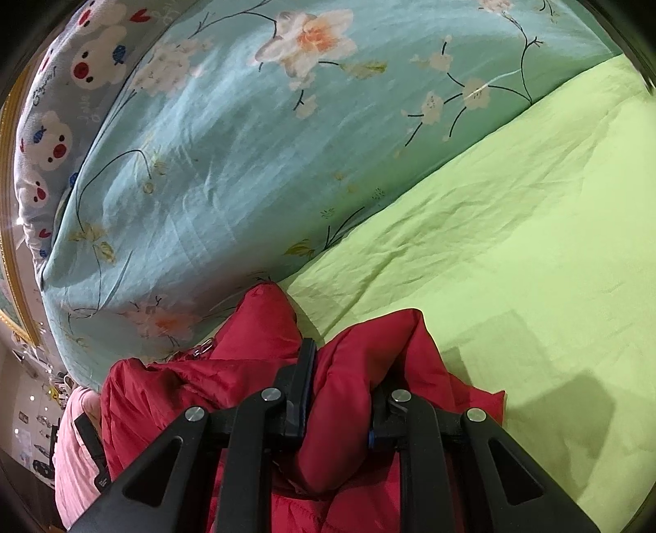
Is it the case that pixel (499, 191) is closer to the camera than pixel (230, 217)? Answer yes or no.
Answer: Yes
Depth comparison between pixel (250, 315) and pixel (215, 78): which is farther?
Answer: Pixel (250, 315)
Quick check: how far is pixel (181, 428) from pixel (230, 217), in cm?
Answer: 15.4 centimetres
What's the range from the camera to pixel (277, 277), in cm?
Answer: 23.5 centimetres
Pixel (181, 428) — depth, in cm?
Answer: 5.7 centimetres
What distance is pixel (520, 418) from the camera at, in cm?
Answer: 9.4 centimetres
How far do you reckon pixel (215, 78) is from pixel (520, 418), in cm?
Answer: 28.9 centimetres
Give the 3D distance separating pixel (250, 315) and pixel (277, 277). Answer in cm.
Answer: 5.2 centimetres
